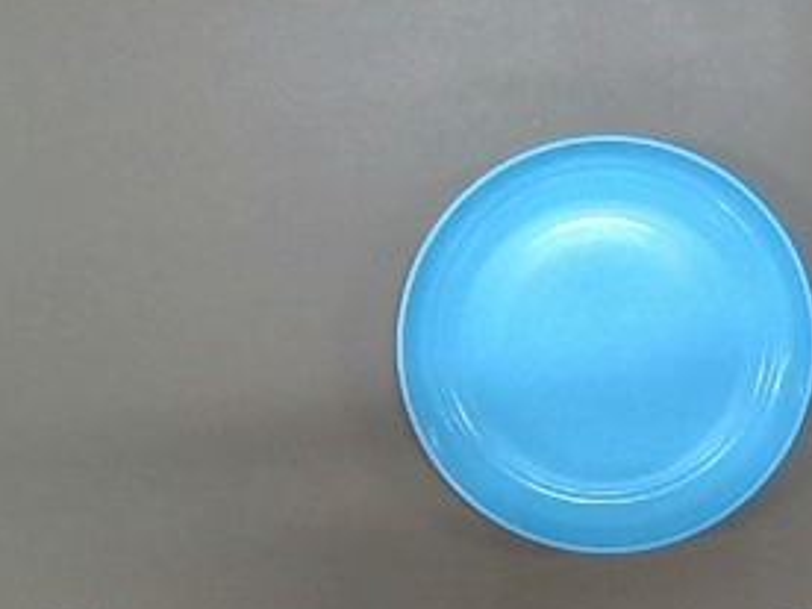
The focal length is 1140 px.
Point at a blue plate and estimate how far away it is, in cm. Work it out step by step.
Location: (610, 345)
Opposite edges: (460, 492), (755, 197)
Size in pixels = sqrt((755 - 460)^2 + (492 - 197)^2) = 417 px
Real size: about 19.6 cm
Distance from the camera = focal length * real size / size in pixels = 1140 * 19.6 / 417 = 53.6 cm
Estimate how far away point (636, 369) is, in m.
0.553
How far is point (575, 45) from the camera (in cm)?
55.2
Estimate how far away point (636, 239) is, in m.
0.550
